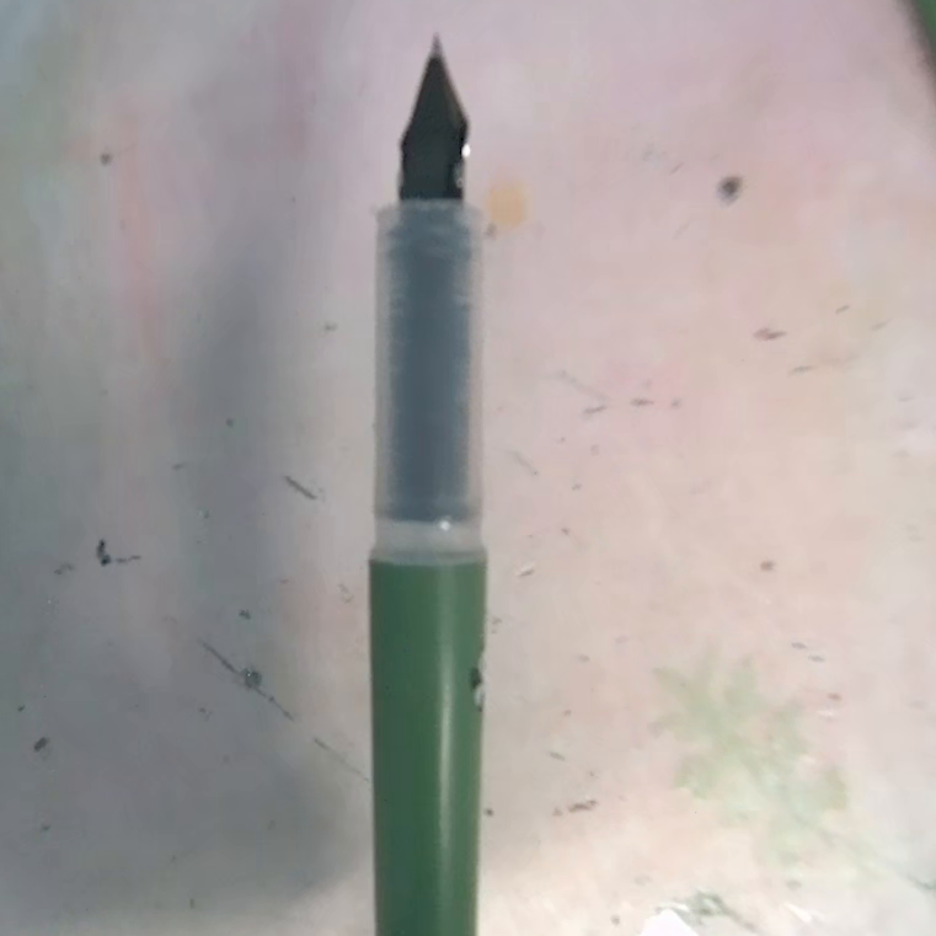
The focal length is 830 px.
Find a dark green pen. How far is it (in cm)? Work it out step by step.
Location: (416, 932)
Edge pixels: (370, 645), (483, 645)
Size in the image = 483 - 370 = 113 px
Physical size ≈ 1.1 cm
Distance = focal length · physical size / size in the image = 830 · 1.1 / 113 = 8.1 cm
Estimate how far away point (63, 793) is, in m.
0.115
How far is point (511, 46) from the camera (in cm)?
11.2
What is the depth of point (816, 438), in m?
0.118
